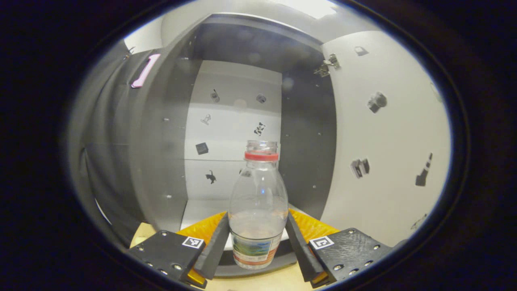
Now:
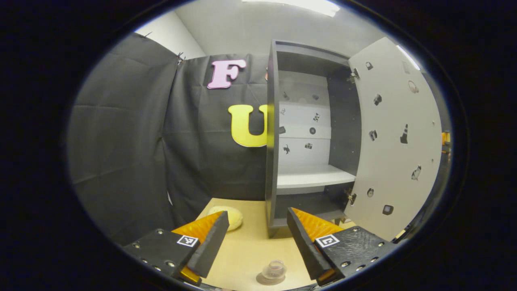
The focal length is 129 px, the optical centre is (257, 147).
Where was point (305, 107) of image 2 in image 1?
[243, 114]
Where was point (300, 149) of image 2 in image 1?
[231, 177]
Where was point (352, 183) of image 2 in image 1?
hidden
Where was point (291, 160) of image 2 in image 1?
[219, 192]
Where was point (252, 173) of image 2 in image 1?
hidden
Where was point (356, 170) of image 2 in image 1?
[320, 214]
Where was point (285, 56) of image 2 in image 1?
[218, 33]
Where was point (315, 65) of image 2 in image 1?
[267, 51]
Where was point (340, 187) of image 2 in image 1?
hidden
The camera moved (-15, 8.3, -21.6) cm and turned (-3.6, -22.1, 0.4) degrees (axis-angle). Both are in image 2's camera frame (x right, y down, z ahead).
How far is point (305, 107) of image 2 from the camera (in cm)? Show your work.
Same point in image 1: (243, 114)
Lens distortion: too large to triangulate
Estimated depth ~ 65.7 cm
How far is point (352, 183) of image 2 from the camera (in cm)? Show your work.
Same point in image 1: hidden, so can't triangulate
Estimated depth ~ 42.4 cm
